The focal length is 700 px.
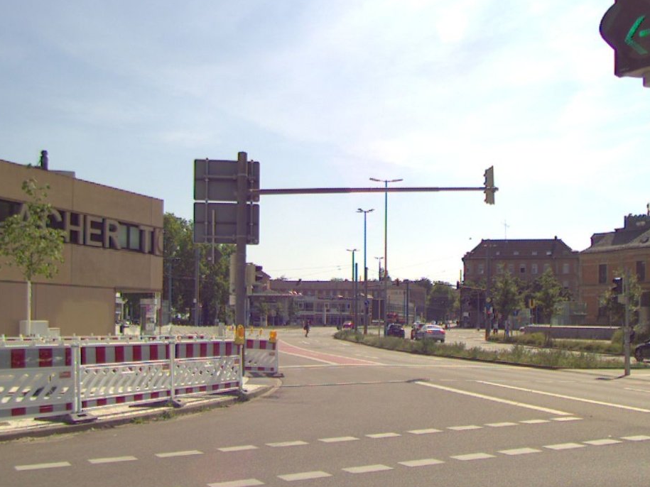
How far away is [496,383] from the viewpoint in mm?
16237

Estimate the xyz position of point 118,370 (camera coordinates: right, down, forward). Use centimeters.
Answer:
(-433, 257, 1454)

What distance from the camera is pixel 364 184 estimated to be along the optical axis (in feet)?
69.7

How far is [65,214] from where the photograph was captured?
31.3m

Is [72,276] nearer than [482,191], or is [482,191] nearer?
[482,191]

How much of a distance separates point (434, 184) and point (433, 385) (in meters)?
8.28

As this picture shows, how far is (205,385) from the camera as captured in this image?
12896 millimetres

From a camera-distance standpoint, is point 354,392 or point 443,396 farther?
point 354,392

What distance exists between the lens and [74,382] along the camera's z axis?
1452 centimetres

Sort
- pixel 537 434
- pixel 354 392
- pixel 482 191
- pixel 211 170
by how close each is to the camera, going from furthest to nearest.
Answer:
pixel 482 191, pixel 211 170, pixel 354 392, pixel 537 434

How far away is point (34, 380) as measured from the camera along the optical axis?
581 inches

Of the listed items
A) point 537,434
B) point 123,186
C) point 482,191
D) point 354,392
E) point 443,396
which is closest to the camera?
point 537,434

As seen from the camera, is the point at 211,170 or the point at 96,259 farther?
the point at 96,259

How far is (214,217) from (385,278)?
57.0 metres

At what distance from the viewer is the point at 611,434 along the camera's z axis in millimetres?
8931

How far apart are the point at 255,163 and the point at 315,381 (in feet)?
23.2

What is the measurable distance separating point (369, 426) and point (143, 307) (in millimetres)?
40441

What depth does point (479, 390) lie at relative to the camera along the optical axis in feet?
47.0

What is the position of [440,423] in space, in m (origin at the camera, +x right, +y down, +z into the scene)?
(1.63, 2.44, 9.71)

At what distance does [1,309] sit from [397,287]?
172ft

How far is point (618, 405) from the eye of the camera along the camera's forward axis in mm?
12018

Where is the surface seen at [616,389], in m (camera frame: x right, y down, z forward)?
(6.50, 3.13, 15.36)

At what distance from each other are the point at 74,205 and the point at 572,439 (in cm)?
2774
